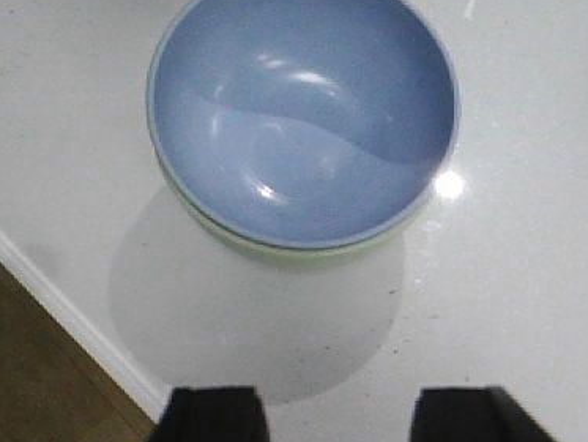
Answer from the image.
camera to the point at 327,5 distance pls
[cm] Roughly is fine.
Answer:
Around 37cm.
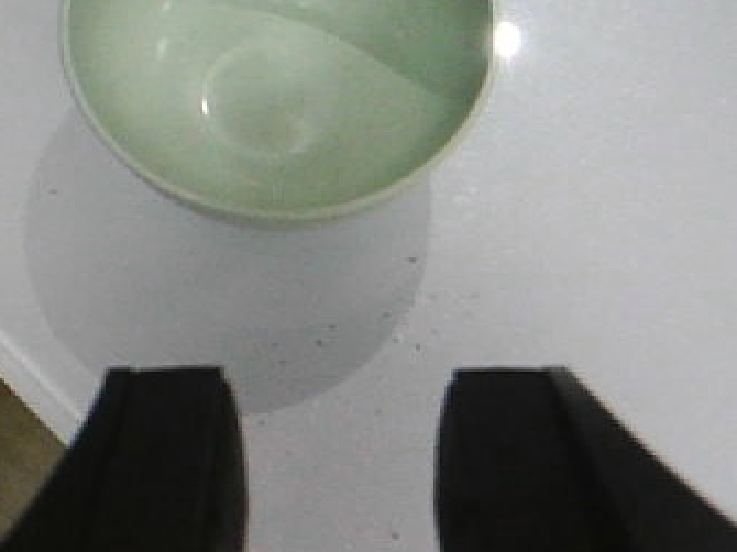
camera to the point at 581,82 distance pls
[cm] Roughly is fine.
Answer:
Around 39cm.
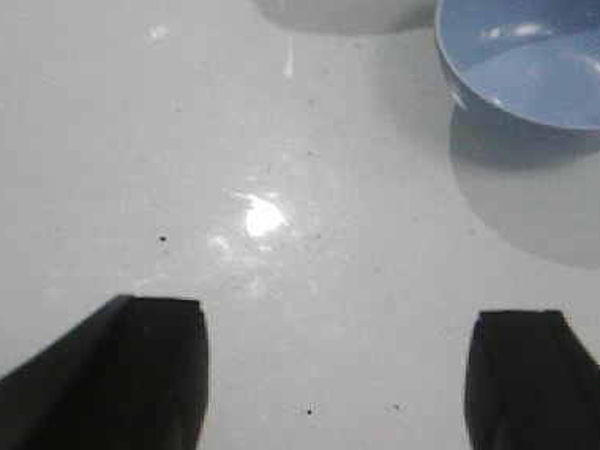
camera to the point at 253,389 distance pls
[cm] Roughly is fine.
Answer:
Around 36cm.
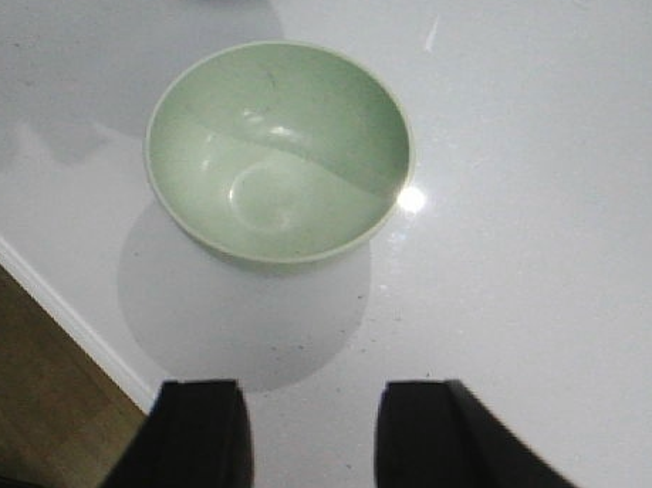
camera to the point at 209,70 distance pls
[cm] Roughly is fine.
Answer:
Around 37cm.
